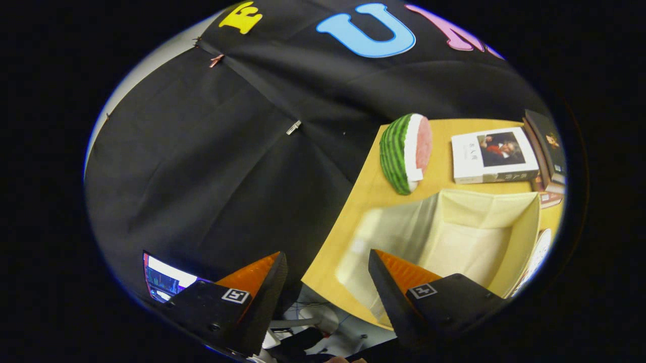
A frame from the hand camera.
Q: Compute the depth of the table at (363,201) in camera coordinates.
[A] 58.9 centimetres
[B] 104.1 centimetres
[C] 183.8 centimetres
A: [A]
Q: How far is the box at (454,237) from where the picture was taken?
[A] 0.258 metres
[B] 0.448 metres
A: [A]
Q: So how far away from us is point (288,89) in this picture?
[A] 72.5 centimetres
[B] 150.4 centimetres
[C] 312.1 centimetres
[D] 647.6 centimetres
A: [A]
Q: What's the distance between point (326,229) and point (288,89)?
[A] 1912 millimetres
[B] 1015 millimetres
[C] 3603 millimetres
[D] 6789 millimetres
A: [B]
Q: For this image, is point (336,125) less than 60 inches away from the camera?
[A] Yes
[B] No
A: [A]
